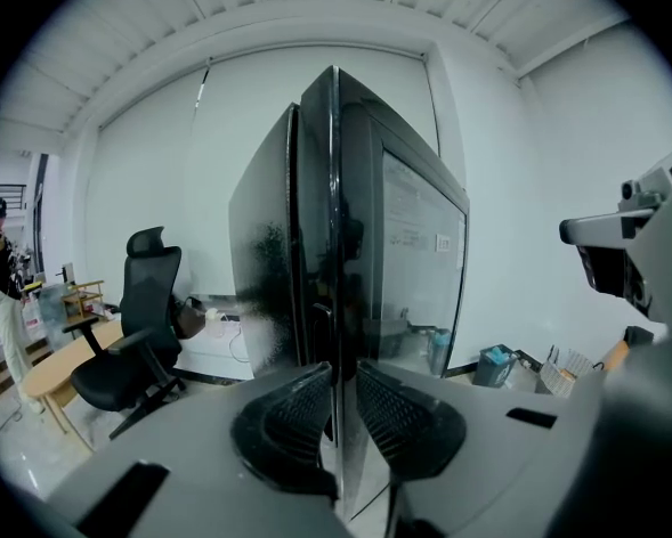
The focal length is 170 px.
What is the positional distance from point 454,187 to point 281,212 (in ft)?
0.71

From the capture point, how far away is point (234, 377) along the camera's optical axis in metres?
0.90

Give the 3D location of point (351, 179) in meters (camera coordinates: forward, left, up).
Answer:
(0.094, -0.009, 0.052)

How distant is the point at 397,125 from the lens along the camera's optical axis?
0.358ft

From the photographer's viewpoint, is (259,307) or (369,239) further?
(259,307)

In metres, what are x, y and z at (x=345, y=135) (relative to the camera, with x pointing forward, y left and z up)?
(0.087, -0.005, 0.079)

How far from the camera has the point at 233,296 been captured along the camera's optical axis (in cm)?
107.3

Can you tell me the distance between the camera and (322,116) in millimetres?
88

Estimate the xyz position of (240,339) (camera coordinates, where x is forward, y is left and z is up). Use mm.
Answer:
(913, 576, -415)

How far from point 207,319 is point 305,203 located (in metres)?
1.19

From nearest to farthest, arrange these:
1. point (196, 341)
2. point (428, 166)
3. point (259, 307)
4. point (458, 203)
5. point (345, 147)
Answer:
point (345, 147), point (428, 166), point (259, 307), point (458, 203), point (196, 341)

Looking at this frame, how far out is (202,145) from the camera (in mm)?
878

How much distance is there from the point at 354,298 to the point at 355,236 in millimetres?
36

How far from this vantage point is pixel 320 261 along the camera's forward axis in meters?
0.10

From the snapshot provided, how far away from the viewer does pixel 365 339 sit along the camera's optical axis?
107mm

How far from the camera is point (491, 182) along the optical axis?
30.84 inches

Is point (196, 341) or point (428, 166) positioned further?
point (196, 341)

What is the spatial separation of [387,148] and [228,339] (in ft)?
3.93

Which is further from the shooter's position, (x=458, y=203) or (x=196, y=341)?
(x=196, y=341)

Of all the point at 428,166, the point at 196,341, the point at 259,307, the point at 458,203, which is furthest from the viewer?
the point at 196,341

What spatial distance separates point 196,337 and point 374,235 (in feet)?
4.32

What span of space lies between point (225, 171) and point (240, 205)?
1.07m

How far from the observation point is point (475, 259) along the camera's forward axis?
851 mm
